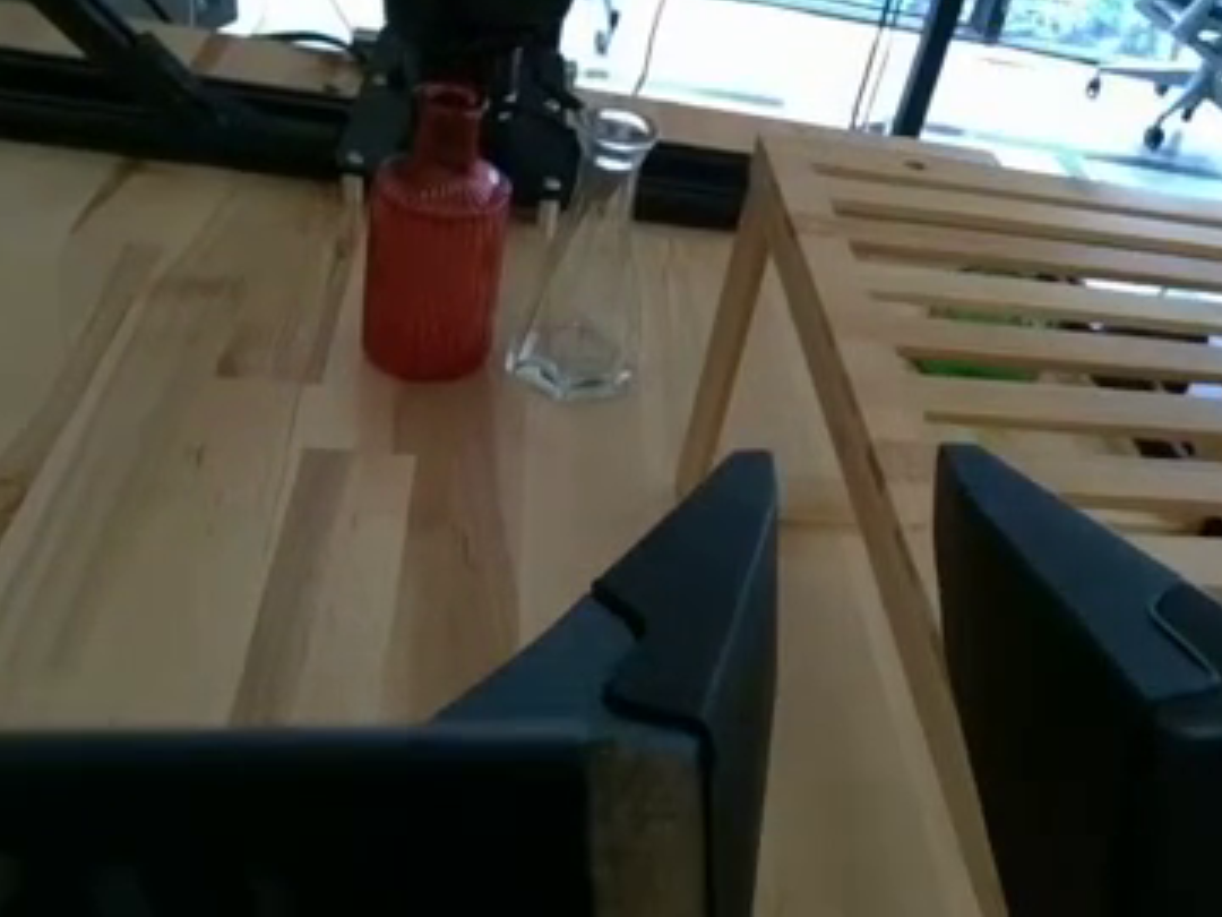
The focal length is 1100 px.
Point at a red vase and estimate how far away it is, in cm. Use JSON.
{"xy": [436, 236], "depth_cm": 46.5}
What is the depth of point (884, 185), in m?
0.380
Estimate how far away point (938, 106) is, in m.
3.291
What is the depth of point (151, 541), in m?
0.388
